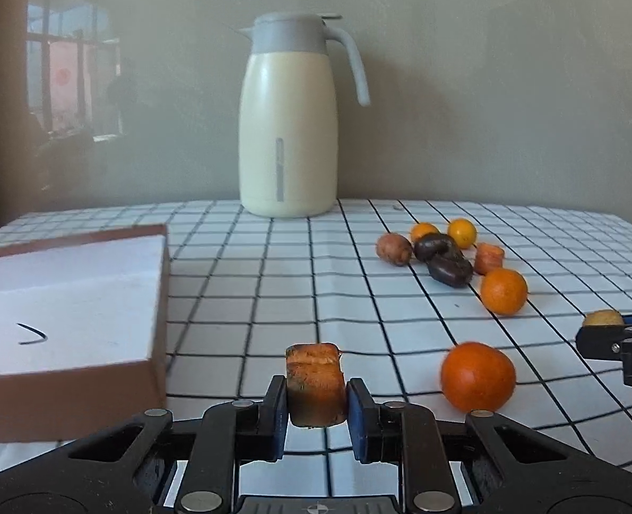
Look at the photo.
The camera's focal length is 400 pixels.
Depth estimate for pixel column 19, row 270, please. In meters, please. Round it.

I'd estimate 0.31 m.

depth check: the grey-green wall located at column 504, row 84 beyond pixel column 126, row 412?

Yes

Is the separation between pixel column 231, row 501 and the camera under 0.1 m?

Yes

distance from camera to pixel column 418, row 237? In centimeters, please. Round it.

It's about 40 cm away.

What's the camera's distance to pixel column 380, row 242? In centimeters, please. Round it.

38 cm from the camera.

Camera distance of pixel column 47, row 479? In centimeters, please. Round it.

5 cm, roughly.

